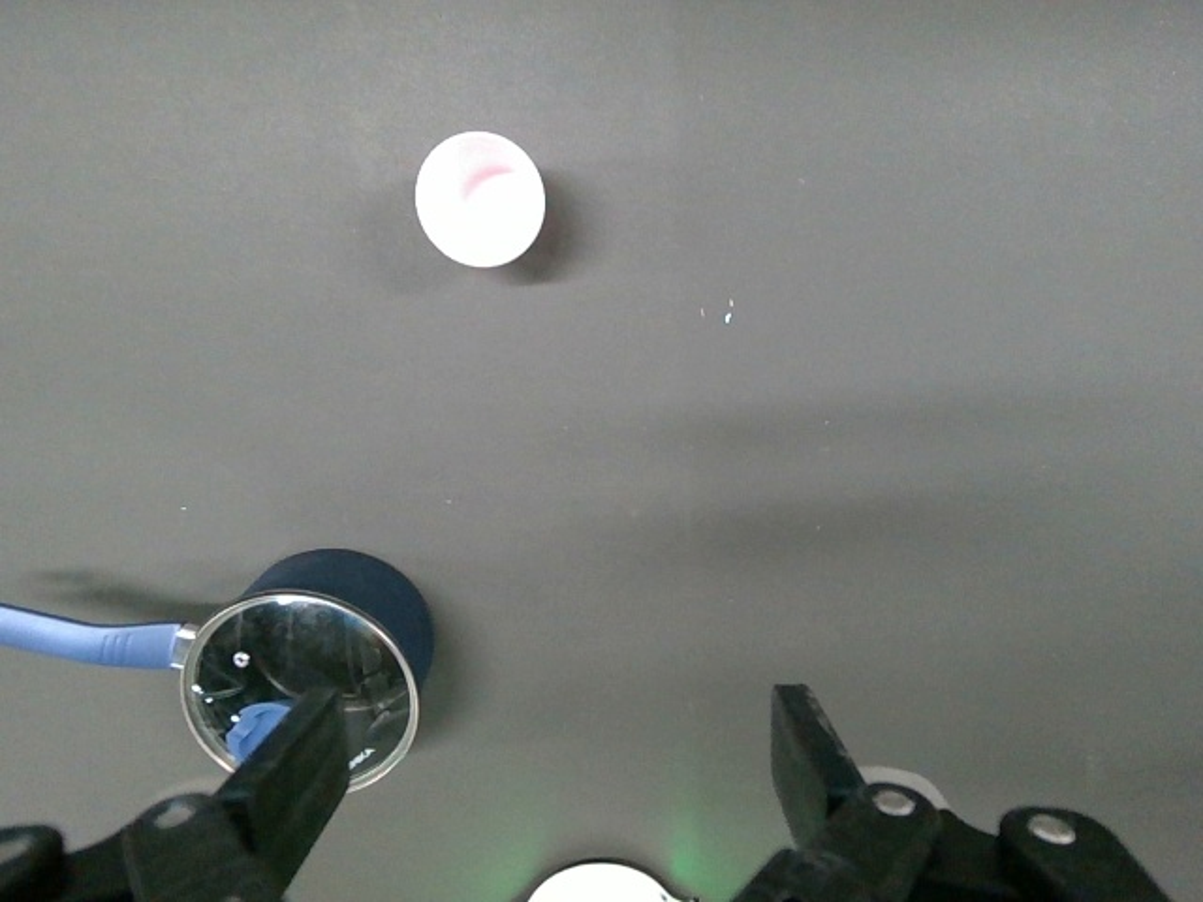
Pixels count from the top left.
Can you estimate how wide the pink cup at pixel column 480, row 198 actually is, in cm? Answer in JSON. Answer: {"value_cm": 7.7}
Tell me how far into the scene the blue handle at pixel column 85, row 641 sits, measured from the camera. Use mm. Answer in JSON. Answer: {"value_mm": 503}
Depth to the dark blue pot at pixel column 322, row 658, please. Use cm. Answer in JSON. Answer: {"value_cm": 53.3}
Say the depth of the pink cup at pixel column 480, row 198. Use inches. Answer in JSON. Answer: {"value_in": 18.5}
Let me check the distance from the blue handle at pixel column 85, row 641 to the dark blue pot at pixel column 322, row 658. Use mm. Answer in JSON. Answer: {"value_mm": 159}
